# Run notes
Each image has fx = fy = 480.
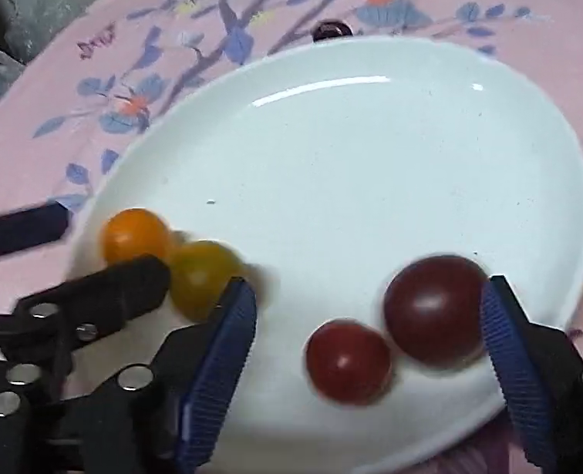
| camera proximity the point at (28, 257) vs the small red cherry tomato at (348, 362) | the small red cherry tomato at (348, 362) |
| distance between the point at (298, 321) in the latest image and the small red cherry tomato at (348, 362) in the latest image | 5.2cm |
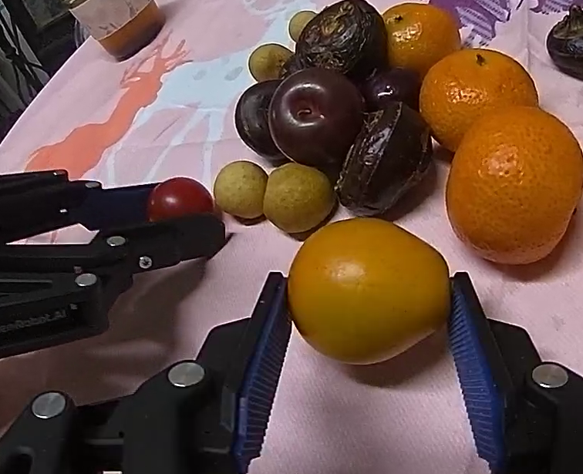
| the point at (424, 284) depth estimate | 10.7cm |
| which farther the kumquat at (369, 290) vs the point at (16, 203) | the point at (16, 203) |
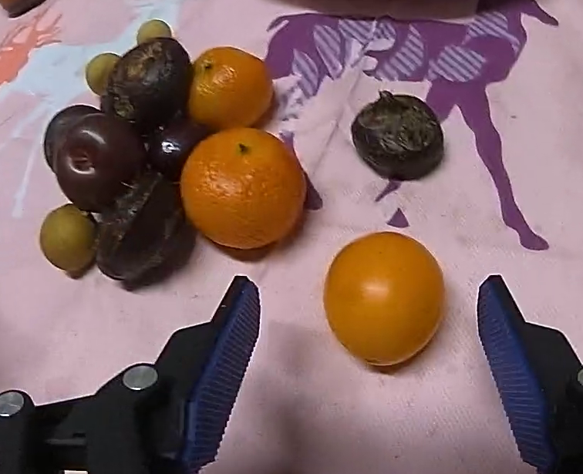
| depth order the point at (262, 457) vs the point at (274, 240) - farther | the point at (274, 240) |
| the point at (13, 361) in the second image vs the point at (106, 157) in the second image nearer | the point at (13, 361) in the second image |
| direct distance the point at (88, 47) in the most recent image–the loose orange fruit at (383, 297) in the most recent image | 27.9cm |
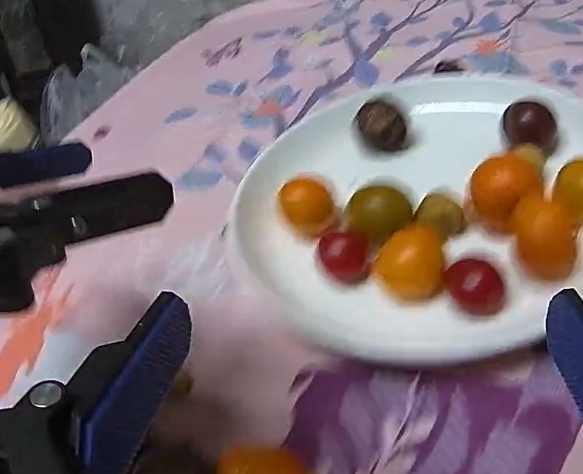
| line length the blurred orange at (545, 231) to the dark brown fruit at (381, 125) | 17.0cm |
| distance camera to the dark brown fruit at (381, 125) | 33.6cm |
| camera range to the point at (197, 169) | 41.6cm |
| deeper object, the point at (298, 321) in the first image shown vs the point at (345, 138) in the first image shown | the point at (345, 138) in the first image shown |
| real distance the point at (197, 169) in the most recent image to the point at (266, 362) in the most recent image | 22.0cm |
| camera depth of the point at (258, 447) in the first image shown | 16.6cm |
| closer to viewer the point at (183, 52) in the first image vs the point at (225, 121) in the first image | the point at (225, 121) in the first image |
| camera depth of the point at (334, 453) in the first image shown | 15.2cm |
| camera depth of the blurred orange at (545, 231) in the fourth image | 19.6cm |
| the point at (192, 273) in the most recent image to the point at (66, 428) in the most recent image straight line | 24.6cm |
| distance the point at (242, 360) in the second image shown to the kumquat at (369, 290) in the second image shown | 3.4cm |
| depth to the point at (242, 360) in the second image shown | 8.8cm |
